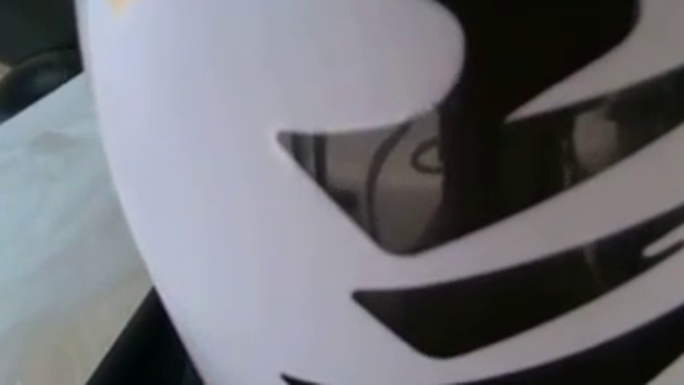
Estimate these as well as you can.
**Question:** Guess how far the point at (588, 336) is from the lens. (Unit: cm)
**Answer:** Close to 5.8cm.

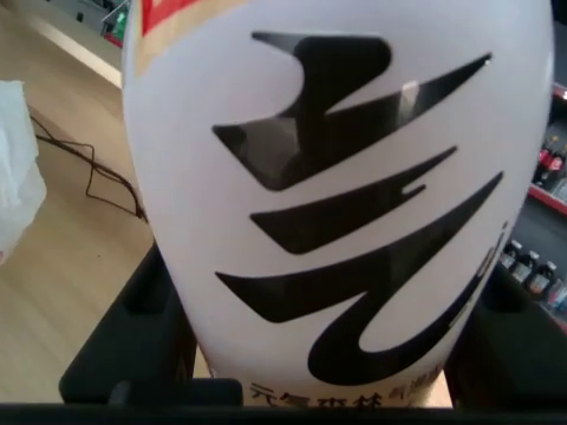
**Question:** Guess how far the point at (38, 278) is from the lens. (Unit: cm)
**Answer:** Close to 35.9cm.

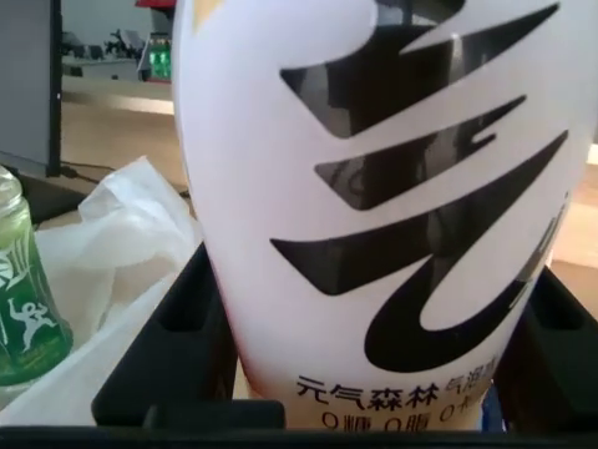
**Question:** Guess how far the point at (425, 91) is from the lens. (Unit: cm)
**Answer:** Close to 4.8cm.

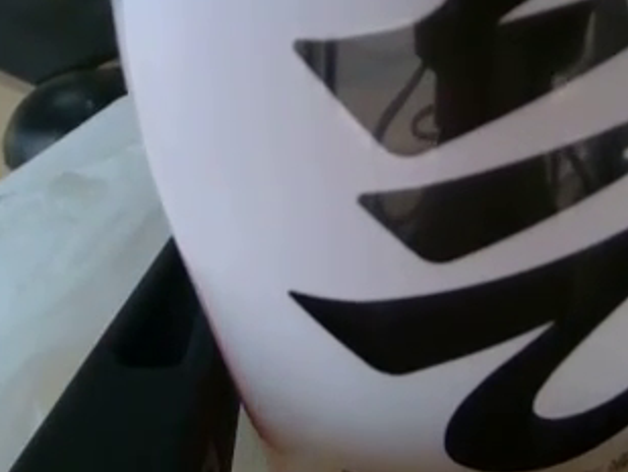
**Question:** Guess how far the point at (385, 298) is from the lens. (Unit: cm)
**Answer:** Close to 6.2cm.

